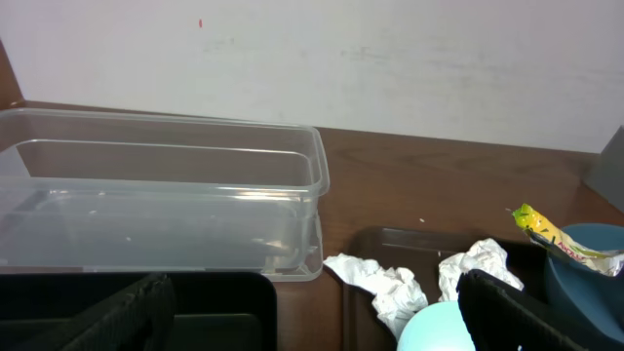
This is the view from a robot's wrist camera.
> Range to point (419, 41)? [cm] Digits only.
53.8
> For the log: distance between point (419, 41) and point (102, 189)? [cm] Digits only.
51.3
> Q: distance between point (423, 195) and point (162, 144)? [cm] Digits only.
34.3
> Say which is nearer to the lens: point (102, 189) or point (194, 53).
point (102, 189)
> Does point (526, 26) fall at a range of less than 40 cm from the camera?
no
> Checking: how far is point (423, 195) from my camera right now? [cm] Digits only.
44.5
> Which of these is closer to the viewer: point (162, 144) or point (152, 62)?
point (162, 144)
